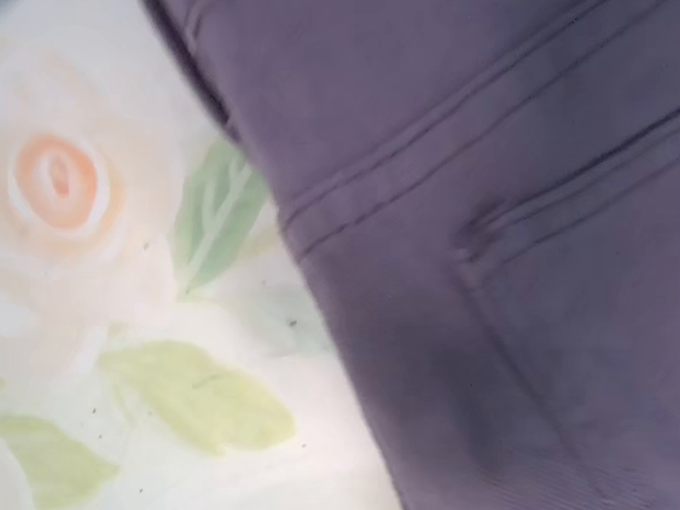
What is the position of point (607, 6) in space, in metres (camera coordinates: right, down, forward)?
(0.066, -0.056, 0.118)

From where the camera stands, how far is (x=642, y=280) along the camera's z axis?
118mm

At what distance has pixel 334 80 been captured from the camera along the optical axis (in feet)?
0.434

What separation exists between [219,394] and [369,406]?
0.141 ft

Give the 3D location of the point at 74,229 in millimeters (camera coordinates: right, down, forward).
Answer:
(-70, -5, 144)

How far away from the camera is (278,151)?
0.136 m

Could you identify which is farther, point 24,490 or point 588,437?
point 24,490

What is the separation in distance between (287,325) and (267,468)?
40 mm

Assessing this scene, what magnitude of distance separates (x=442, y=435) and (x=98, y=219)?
11.0 cm

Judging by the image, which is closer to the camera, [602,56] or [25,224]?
[602,56]

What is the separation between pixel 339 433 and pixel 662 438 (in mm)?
91

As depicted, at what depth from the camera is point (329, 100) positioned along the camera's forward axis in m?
0.133

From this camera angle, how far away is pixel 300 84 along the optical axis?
13.4cm

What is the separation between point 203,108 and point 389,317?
0.236 feet

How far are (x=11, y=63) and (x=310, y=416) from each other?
11.7cm

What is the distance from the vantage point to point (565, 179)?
121 mm

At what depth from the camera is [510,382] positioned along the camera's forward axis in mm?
129

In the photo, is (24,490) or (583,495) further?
(24,490)

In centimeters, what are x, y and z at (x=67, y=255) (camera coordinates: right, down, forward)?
(-7.2, 0.1, 14.5)

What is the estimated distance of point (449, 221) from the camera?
128 millimetres

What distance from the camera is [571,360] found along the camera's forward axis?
12.4 cm
